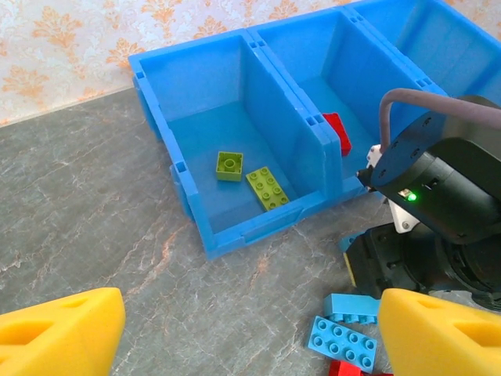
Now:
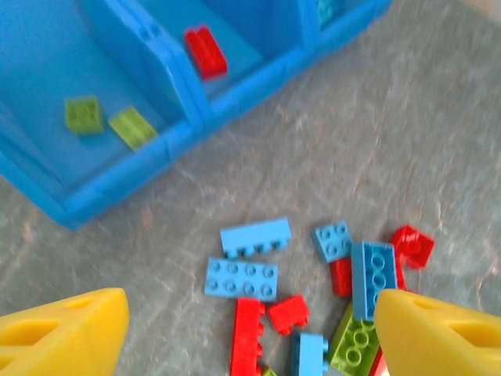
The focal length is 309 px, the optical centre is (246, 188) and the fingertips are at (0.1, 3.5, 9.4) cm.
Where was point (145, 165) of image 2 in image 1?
[278, 220]
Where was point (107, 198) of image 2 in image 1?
[244, 240]
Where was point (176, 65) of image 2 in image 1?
[331, 149]
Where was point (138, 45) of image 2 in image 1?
[302, 126]
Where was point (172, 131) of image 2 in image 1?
[306, 198]
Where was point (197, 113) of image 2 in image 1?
[332, 188]
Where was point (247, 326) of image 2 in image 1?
out of view
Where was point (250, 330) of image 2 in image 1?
out of view
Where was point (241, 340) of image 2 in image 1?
out of view
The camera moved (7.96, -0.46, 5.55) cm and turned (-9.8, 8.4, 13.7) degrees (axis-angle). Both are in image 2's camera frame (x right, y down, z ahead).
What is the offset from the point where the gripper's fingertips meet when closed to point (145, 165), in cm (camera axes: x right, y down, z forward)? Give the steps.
In image 1: (278, 220)
Lens distortion: small
With the camera's turn undone = (278, 220) rotated by (9.8, -8.4, -13.7) degrees = (233, 164)
Disparity in x = 233 − 145 = 88 px
Pixels from centre = 233 − 246 = -13 px
Depth = (focal length × move right − pixels from centre × move ahead) / disparity = (309 × 7.96 − (-13) × 5.55) / 88 = (2459.64 − (-72.15)) / 88 = 2531.79 / 88 = 28.8 cm
Right of the camera = (x − centre x) × depth / focal length = (145 − 246) × 28.8 / 309 = -9.4 cm
Down from the camera = (y − centre y) × depth / focal length = (165 − 188) × 28.8 / 309 = -2.1 cm
From the fingertips = (right, down, depth) − fingertips = (-9.4, -2.1, 28.8) − (0.1, 3.5, 9.4) = (-9.5, -5.6, 19.4) cm
If I closed now, would that point be between the fingertips? no
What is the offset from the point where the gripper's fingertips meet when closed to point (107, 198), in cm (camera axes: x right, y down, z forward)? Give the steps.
In image 1: (244, 240)
Lens distortion: small
With the camera's turn undone = (244, 240) rotated by (9.8, -8.4, -13.7) degrees = (205, 192)
Disparity in x = 205 − 107 = 98 px
Pixels from centre = 205 − 246 = -41 px
Depth = (focal length × move right − pixels from centre × move ahead) / disparity = (309 × 7.96 − (-41) × 5.55) / 98 = (2459.64 − (-227.55)) / 98 = 2687.19 / 98 = 27.4 cm
Right of the camera = (x − centre x) × depth / focal length = (107 − 246) × 27.4 / 309 = -12.3 cm
Down from the camera = (y − centre y) × depth / focal length = (198 − 188) × 27.4 / 309 = 0.9 cm
From the fingertips = (right, down, depth) − fingertips = (-12.3, 0.9, 27.4) − (0.1, 3.5, 9.4) = (-12.4, -2.6, 18.0) cm
If I closed now, would that point be between the fingertips? no
